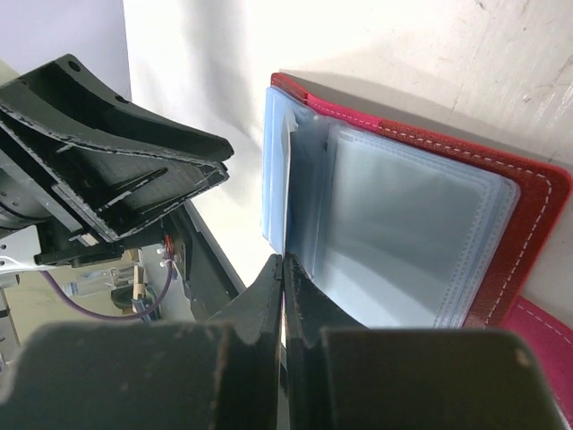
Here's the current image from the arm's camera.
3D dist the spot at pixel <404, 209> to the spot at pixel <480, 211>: 2.9 cm
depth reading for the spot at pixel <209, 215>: 35.2 cm
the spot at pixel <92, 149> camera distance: 19.3 cm
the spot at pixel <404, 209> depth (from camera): 13.0 cm
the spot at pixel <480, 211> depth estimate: 10.6 cm
